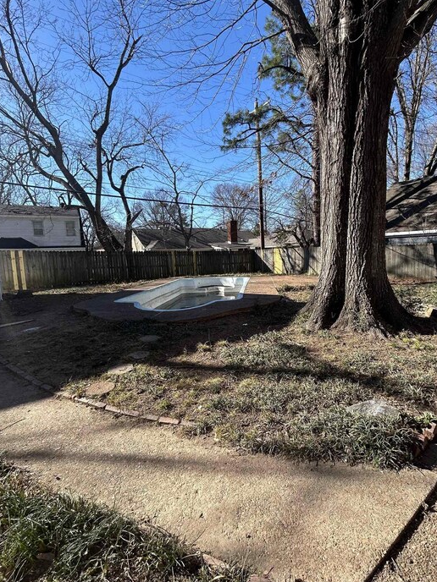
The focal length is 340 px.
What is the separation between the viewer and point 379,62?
4.15 metres

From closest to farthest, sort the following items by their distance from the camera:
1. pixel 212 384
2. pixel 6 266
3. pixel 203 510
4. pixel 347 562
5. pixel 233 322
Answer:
pixel 347 562 → pixel 203 510 → pixel 212 384 → pixel 233 322 → pixel 6 266

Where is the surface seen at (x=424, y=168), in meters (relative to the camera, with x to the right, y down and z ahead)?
(11.51, -6.81, 18.21)

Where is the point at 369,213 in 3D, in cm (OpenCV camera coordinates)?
(205, -105, 447)

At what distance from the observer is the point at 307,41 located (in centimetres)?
480

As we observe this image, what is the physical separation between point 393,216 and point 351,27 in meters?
10.4

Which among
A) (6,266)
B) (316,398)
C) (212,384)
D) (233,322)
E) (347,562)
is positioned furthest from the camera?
(6,266)

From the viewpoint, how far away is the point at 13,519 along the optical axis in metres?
1.72

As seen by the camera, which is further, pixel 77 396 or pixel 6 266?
pixel 6 266

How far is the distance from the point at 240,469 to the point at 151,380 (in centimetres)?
167

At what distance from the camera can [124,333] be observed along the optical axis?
5.53m

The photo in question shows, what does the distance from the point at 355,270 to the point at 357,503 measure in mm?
3407

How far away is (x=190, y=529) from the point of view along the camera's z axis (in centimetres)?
166

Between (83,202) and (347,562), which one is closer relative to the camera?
(347,562)

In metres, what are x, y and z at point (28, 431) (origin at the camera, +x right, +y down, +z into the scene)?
(-1.51, 1.13, 2.80)

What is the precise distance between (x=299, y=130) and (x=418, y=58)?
6.74m

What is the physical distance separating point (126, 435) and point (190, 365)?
1.39m

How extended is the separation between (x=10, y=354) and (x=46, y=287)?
10.3 meters

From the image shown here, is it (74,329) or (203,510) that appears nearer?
(203,510)

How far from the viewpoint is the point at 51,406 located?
3.25 m

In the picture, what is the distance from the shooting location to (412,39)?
4.22 metres

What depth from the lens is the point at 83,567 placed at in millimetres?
1475

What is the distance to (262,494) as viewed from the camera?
1878 mm
